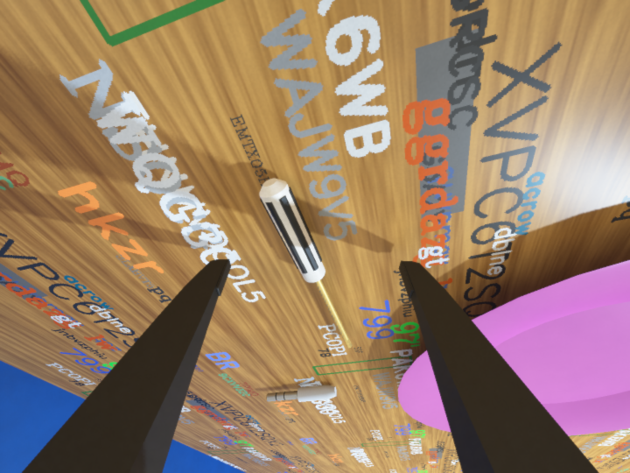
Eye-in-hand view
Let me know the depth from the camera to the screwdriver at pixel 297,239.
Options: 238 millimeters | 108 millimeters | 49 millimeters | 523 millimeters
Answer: 108 millimeters
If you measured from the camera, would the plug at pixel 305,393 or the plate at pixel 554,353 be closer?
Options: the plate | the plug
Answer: the plate
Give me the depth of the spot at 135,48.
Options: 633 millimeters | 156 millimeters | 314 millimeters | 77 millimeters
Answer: 77 millimeters
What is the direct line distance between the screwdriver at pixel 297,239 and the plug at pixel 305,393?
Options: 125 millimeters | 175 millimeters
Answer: 175 millimeters
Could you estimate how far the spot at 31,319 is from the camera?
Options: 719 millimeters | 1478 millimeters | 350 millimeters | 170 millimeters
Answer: 170 millimeters
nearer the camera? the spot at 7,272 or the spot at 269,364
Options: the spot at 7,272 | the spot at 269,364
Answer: the spot at 7,272
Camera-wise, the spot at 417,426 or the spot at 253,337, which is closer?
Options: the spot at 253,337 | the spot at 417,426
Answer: the spot at 253,337
